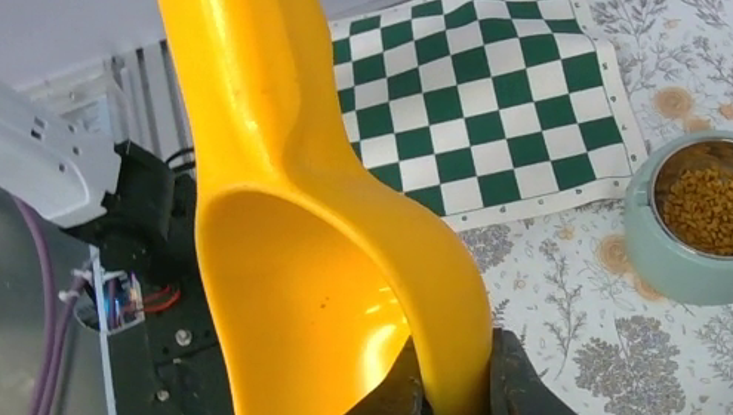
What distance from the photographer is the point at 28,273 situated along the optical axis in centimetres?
70.7

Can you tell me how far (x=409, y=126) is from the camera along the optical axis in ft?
2.23

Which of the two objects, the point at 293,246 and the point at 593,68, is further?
the point at 593,68

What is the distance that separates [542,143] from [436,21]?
20.0cm

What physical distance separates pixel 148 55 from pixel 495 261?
0.50 meters

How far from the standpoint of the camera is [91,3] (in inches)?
30.82

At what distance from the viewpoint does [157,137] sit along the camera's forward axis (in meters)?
0.76

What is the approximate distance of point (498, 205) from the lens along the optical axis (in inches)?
24.01

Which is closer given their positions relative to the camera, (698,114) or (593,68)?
(698,114)

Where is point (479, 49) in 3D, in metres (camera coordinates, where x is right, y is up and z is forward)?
(0.122, 0.168, 0.688)

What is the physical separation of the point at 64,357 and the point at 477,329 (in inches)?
24.53

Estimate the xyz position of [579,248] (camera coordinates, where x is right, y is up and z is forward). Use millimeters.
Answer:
(196, -37, 568)

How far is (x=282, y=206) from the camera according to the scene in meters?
0.13

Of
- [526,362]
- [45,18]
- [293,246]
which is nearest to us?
[526,362]

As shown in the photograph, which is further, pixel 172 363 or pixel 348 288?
pixel 172 363

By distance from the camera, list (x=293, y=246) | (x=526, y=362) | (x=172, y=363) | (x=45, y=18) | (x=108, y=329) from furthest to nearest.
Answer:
1. (x=45, y=18)
2. (x=108, y=329)
3. (x=172, y=363)
4. (x=293, y=246)
5. (x=526, y=362)

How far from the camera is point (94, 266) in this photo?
2.268ft

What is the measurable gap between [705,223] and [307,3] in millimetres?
504

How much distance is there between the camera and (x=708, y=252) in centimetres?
48.5

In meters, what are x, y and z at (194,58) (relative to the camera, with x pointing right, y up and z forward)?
(-0.029, 0.025, 0.117)

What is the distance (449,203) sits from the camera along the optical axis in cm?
62.5

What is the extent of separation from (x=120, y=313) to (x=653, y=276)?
501mm

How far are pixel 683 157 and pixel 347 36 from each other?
16.03 inches
